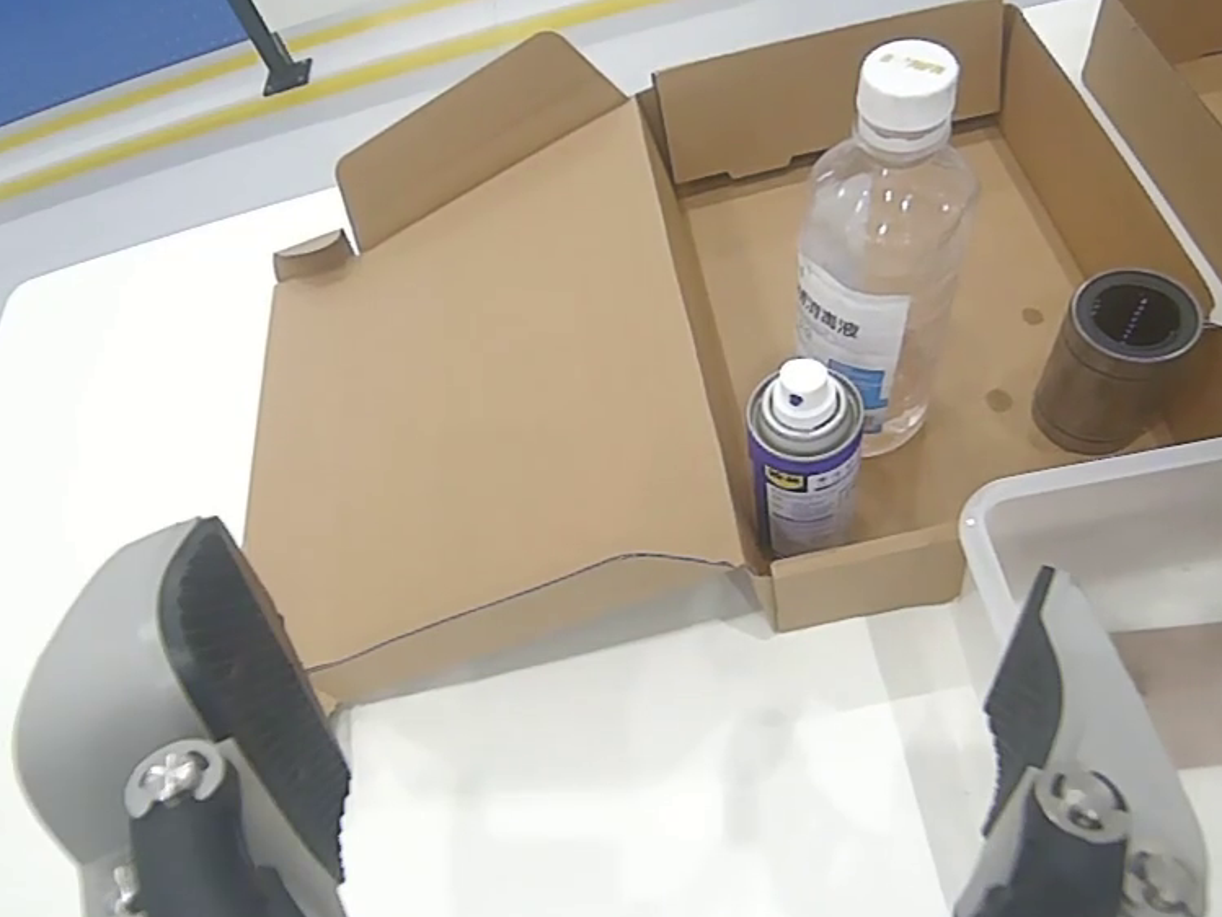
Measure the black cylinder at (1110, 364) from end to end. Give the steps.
True span ≈ 8.2 cm
Edges: (1066, 448), (1160, 274)
Span in pixels = sqrt((1160 - 1066)^2 + (448 - 274)^2) = 198 px
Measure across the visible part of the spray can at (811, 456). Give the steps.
True span ≈ 4.1 cm
Edges: (751, 456), (858, 456)
Span in pixels = 858 - 751 = 107 px
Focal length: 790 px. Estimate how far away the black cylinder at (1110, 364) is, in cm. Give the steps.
Distance = focal length * true span / span in pixels = 790 * 8.2 / 198 = 32.7 cm
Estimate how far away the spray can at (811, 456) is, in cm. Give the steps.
Distance = focal length * true span / span in pixels = 790 * 4.1 / 107 = 30.3 cm
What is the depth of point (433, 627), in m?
0.299
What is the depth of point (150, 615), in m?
0.093
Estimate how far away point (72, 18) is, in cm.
208.7
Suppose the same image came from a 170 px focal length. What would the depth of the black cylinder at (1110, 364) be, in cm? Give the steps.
Distance = focal length * true span / span in pixels = 170 * 8.2 / 198 = 7.0 cm
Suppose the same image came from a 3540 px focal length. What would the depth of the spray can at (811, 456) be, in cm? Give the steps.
Distance = focal length * true span / span in pixels = 3540 * 4.1 / 107 = 135.6 cm
